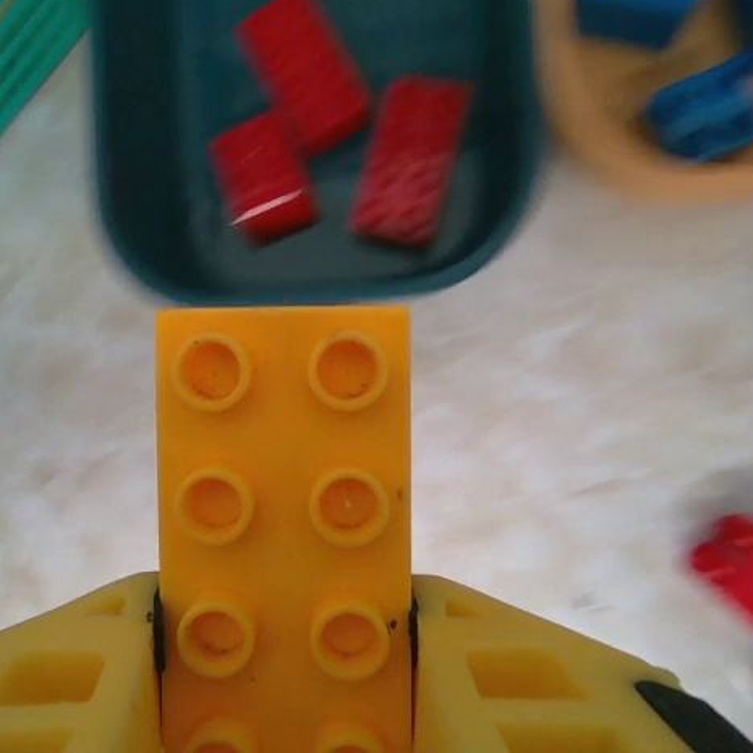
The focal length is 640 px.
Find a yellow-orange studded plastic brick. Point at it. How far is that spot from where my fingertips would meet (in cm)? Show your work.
Where the fingertips would meet: pixel (287, 611), depth ≈ 9.3 cm
Yellow-orange studded plastic brick: pixel (285, 400), depth ≈ 7.6 cm
Forward = object depth − fingertip depth = 7.6 − 9.3 = -1.7 cm
Right of the fingertips ≈ 0.0 cm
Down from the fingertips ≈ -3.2 cm
Straight-line distance = √(forward² + right² + down²) = √((-1.7)² + 0.0² + (-3.2)²) = 3.6 cm
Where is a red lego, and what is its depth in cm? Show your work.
Location: (306, 68)
Edge pixels: (269, 91), (344, 48)
Apparent size = √((344 − 269)² + (91 − 48)²) = 86 px
Physical size ≈ 3.6 cm
Distance from the camera = focal length × physical size / apparent size = 640 × 3.6 / 86 = 26.8 cm
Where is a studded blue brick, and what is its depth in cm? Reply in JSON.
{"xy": [633, 8], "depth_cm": 23.2}
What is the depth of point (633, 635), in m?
0.25
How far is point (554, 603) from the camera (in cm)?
25.9
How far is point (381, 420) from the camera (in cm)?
7.5
